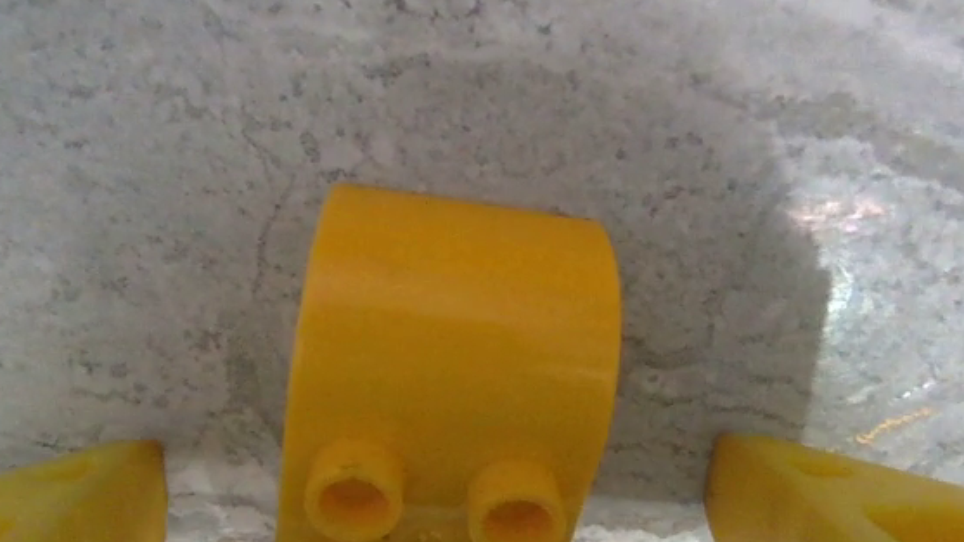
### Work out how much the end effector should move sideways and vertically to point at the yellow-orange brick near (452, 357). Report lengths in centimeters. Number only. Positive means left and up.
(-0.1, 3.1)

